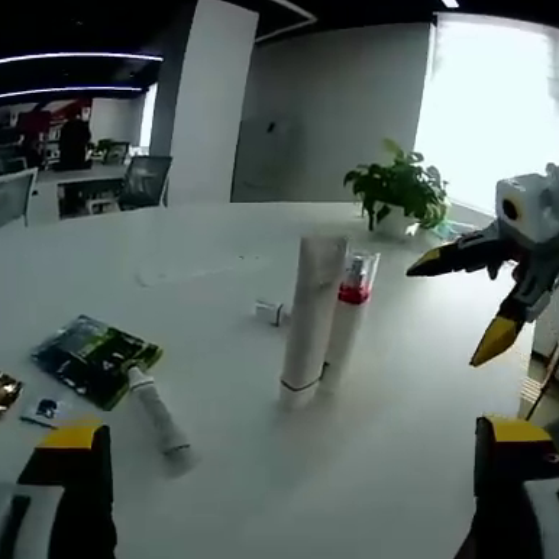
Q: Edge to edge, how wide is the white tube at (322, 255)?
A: Maybe 1.4 in.
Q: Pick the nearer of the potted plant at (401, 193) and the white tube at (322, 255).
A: The white tube is nearer.
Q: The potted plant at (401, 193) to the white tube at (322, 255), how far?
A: Best guess: 34.2 in.
